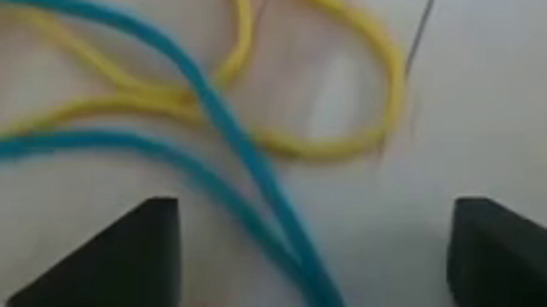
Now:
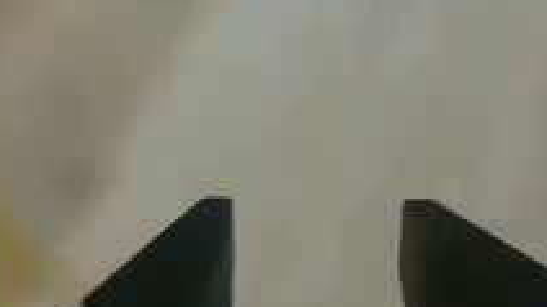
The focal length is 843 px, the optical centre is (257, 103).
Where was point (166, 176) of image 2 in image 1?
out of view
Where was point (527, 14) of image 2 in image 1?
out of view
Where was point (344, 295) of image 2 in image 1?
out of view
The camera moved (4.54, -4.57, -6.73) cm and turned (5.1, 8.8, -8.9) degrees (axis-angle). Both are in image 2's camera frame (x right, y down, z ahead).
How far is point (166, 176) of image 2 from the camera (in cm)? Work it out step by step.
In image 1: out of view, so can't triangulate
Estimated depth: about 20.7 cm
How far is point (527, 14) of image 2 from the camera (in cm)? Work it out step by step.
In image 1: out of view, so can't triangulate
Estimated depth: about 24.5 cm
